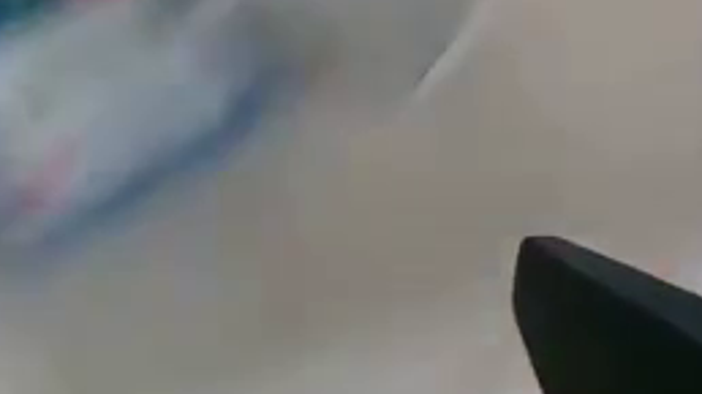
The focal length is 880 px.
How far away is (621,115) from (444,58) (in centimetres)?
8.9

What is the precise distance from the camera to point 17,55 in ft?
1.078

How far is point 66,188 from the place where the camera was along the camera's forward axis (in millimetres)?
328

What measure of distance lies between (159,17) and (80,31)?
33 millimetres

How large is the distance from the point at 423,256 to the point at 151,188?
13.1cm

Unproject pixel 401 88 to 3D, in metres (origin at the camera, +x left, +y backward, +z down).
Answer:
(-0.020, -0.398, -0.048)

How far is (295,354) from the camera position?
405 millimetres

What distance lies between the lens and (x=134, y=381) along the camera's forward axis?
0.374m

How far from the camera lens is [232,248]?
39.4cm

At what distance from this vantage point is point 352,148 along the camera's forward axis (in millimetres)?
417

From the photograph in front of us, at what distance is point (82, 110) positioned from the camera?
33.5 centimetres

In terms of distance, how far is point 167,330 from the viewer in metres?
0.381

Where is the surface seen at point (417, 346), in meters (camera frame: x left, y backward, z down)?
(-0.028, -0.429, 0.069)

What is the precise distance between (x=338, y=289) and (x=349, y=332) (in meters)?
0.021

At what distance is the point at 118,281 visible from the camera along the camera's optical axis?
376 millimetres

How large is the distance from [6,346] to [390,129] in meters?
0.198

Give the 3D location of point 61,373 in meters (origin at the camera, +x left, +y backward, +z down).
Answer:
(0.122, -0.363, 0.075)
